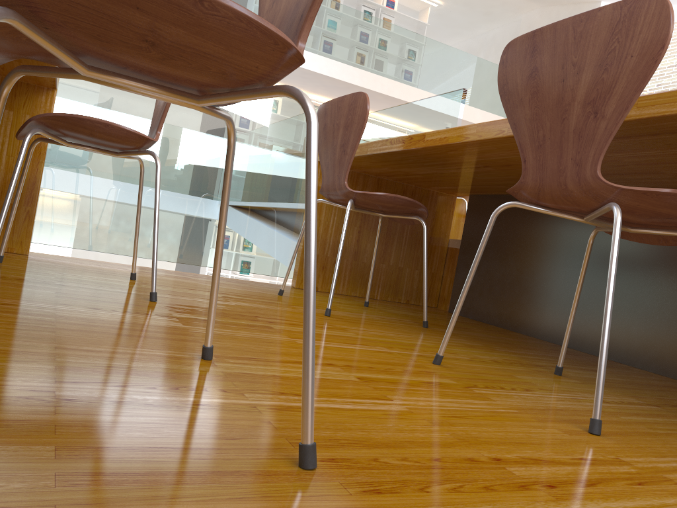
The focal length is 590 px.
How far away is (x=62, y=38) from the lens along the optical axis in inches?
22.2

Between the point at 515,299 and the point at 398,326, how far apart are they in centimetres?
76

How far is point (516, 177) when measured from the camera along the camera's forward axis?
204 centimetres

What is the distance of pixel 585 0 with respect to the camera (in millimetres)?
8019

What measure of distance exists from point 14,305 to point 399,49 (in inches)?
302

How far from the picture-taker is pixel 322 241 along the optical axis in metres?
2.57

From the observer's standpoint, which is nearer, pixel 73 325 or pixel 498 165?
pixel 73 325

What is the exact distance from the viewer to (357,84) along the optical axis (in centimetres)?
769

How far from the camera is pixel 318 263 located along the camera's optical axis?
8.45 ft

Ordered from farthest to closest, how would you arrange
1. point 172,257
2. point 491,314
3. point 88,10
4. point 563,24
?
point 491,314 > point 172,257 > point 563,24 > point 88,10

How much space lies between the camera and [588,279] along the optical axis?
2.06 m

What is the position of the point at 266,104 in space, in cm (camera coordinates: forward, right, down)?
(245, -30, -62)

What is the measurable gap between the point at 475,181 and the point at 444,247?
2.02ft

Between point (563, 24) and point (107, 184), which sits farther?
point (107, 184)

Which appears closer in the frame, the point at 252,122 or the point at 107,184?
the point at 107,184

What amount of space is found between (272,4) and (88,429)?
0.58m

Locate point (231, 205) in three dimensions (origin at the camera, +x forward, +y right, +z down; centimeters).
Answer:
(241, -44, -20)

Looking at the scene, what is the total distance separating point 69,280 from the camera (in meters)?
1.53

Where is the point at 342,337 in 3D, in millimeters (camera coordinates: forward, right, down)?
(1401, 9, 198)

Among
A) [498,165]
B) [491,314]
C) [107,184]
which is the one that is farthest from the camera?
[491,314]

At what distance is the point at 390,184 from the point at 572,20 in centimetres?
167

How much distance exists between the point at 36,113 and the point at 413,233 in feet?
5.37

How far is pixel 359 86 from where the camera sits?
25.3ft
